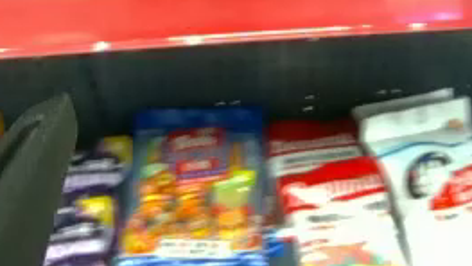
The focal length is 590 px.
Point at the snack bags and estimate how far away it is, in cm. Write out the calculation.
Location: (200, 187)
Edge pixels: (130, 193), (264, 193)
Apparent size = 264 - 130 = 134 px
Actual size ≈ 15.5 cm
Depth = focal length · actual size / apparent size = 590 · 15.5 / 134 = 68.2 cm
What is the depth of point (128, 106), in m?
0.771
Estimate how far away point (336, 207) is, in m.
0.658
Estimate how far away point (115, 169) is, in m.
0.726
